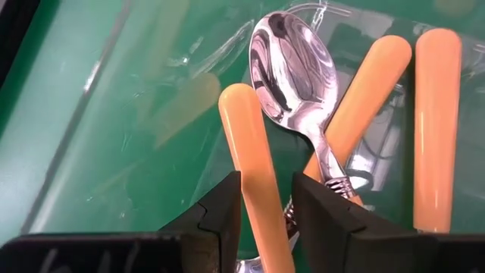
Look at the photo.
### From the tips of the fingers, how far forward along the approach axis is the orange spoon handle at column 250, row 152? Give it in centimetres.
approx. 1 cm

